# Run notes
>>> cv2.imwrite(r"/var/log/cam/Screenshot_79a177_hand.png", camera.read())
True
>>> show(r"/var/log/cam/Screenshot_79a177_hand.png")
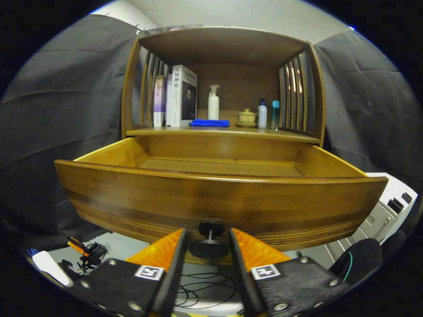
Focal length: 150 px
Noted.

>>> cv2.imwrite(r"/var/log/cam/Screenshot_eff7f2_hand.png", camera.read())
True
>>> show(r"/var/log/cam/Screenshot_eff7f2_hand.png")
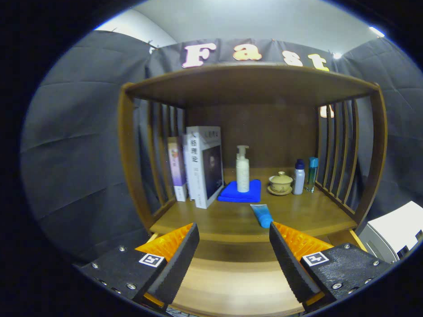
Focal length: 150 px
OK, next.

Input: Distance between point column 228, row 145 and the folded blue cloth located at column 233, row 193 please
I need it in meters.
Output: 0.222
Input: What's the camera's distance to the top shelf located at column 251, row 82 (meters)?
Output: 0.270
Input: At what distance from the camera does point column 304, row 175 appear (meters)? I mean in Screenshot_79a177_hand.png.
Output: 0.377
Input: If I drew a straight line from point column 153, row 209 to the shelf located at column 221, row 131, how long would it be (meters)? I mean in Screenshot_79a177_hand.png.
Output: 0.256
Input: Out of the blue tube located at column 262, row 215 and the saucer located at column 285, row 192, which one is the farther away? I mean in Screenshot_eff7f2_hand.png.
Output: saucer
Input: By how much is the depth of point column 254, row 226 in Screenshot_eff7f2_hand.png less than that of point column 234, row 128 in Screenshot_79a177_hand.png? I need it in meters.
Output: 0.183
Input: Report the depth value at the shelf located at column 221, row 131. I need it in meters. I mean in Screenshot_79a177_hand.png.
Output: 0.355
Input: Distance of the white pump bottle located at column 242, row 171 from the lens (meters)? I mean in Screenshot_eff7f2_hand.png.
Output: 0.473
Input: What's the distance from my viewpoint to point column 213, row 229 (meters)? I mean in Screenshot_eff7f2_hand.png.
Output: 0.313
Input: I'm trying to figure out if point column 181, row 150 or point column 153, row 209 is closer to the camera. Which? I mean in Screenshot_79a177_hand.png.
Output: point column 153, row 209
